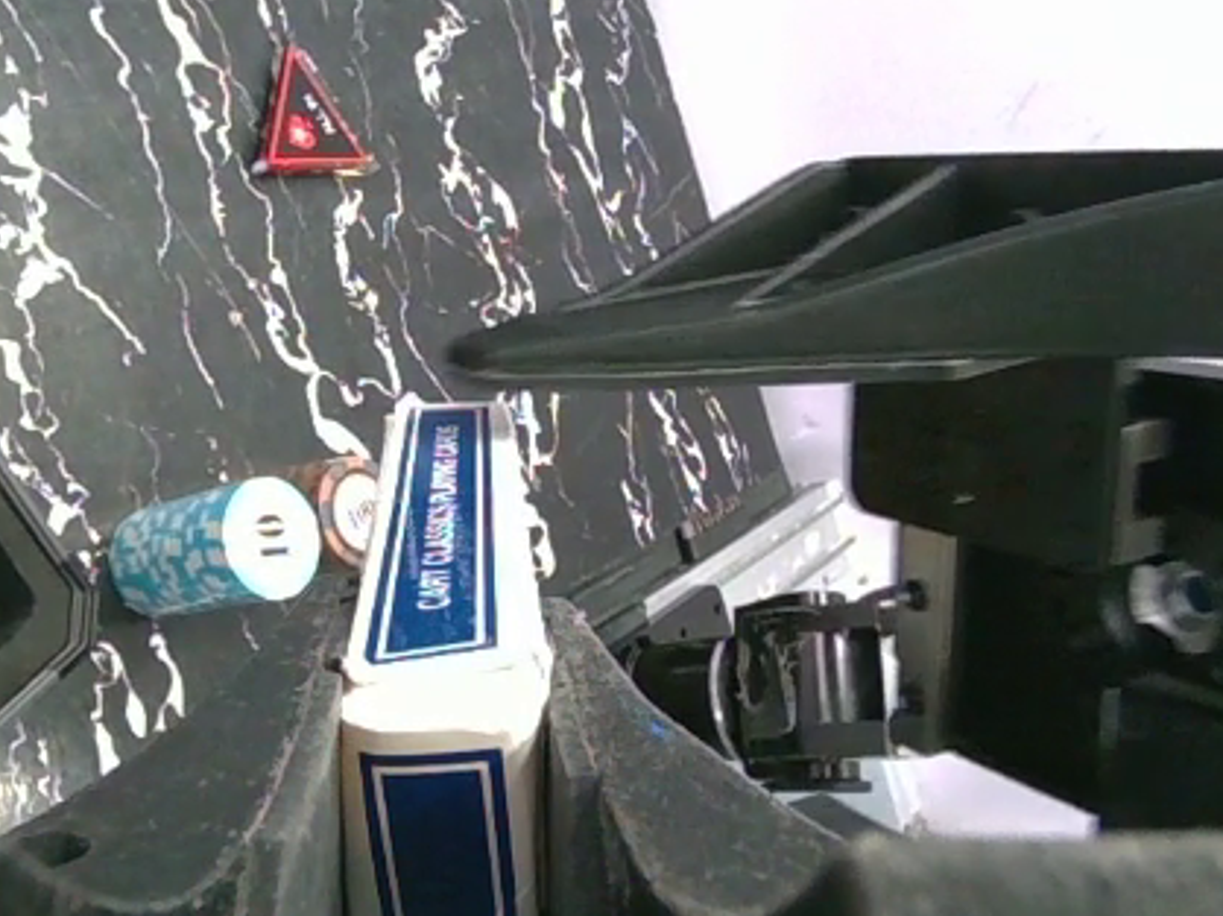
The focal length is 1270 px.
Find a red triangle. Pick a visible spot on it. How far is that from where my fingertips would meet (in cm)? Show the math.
Where the fingertips would meet: at (445, 619), depth ≈ 14.9 cm
Red triangle: at (311, 141), depth ≈ 54.3 cm
Forward = object depth − fingertip depth = 54.3 − 14.9 = 39.4 cm
Right of the fingertips ≈ -6.4 cm
Down from the fingertips ≈ -15.8 cm
Straight-line distance = √(forward² + right² + down²) = √(39.4² + (-6.4)² + (-15.8)²) = 42.9 cm
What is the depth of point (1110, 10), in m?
0.698
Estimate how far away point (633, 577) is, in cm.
68.1
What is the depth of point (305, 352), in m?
0.529
